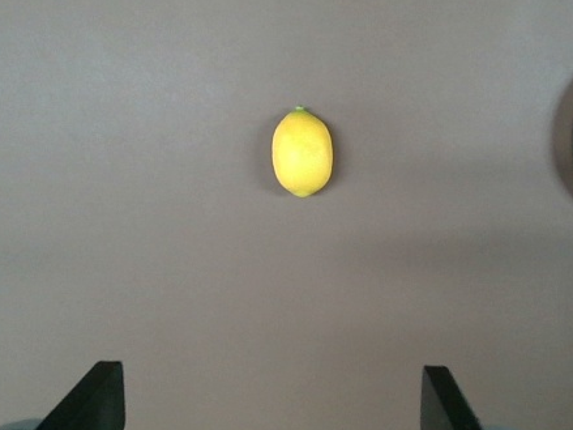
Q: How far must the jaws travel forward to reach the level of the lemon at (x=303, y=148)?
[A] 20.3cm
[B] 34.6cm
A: [B] 34.6cm
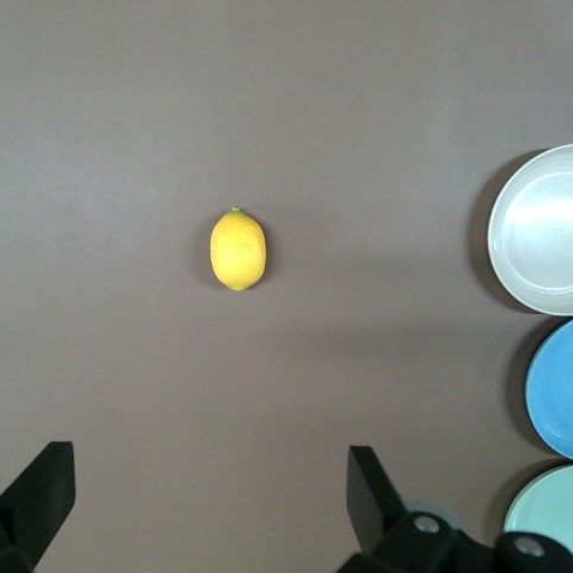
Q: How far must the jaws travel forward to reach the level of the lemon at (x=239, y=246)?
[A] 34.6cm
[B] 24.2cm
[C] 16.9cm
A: [A] 34.6cm
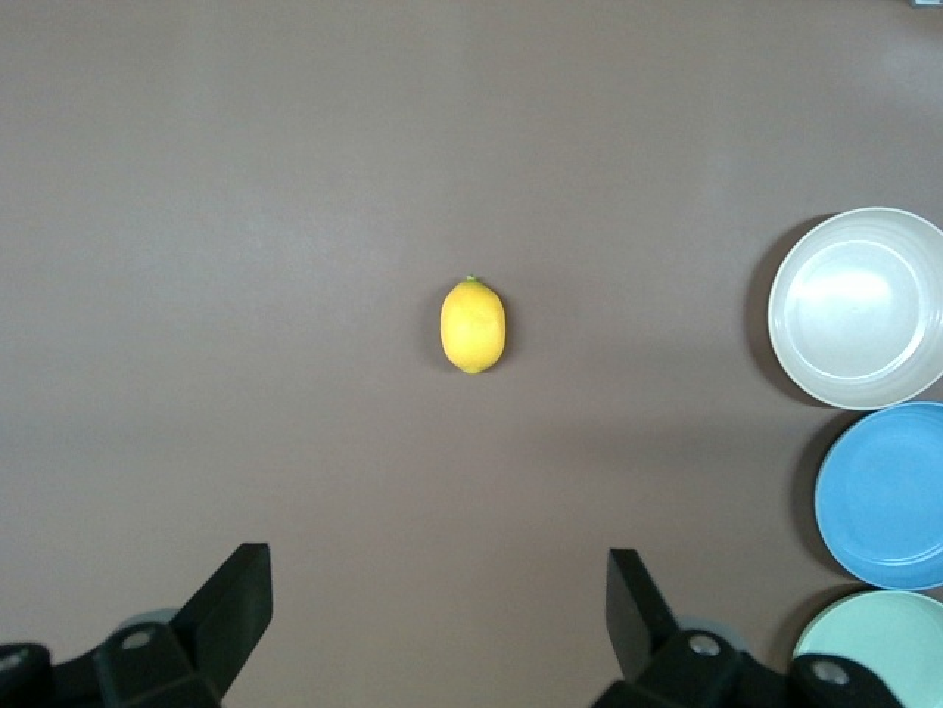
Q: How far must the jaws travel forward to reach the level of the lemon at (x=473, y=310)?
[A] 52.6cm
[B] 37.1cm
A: [B] 37.1cm
